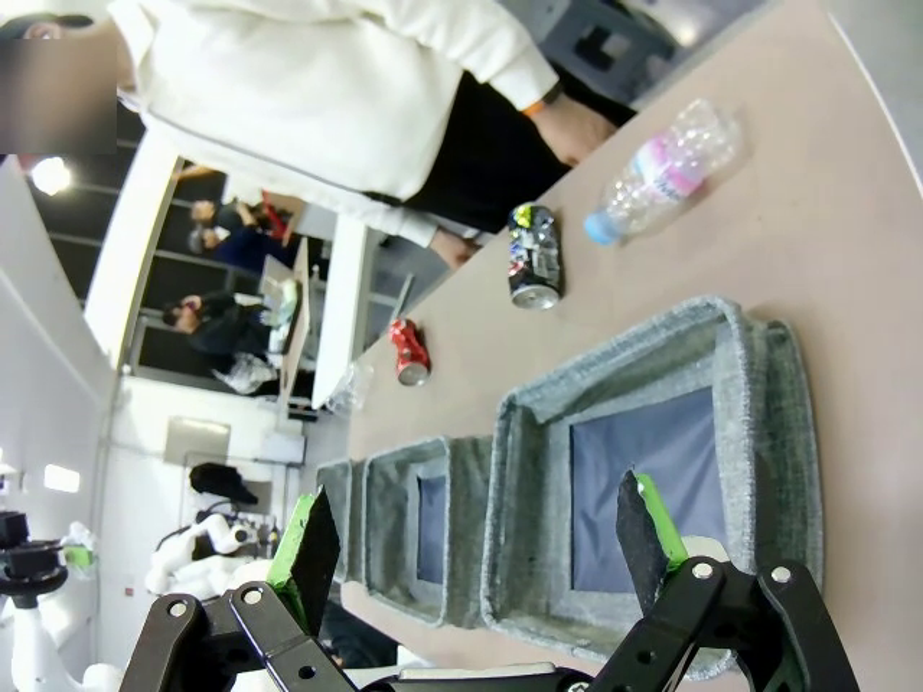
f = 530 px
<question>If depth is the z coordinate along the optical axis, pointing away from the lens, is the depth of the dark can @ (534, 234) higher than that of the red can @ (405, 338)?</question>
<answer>no</answer>
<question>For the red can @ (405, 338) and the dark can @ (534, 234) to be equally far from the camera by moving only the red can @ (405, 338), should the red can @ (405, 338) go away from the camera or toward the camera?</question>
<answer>toward the camera</answer>
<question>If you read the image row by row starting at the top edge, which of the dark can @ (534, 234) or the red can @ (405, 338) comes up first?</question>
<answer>the dark can</answer>
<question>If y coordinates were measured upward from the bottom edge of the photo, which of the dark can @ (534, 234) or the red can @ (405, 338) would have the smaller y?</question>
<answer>the red can</answer>
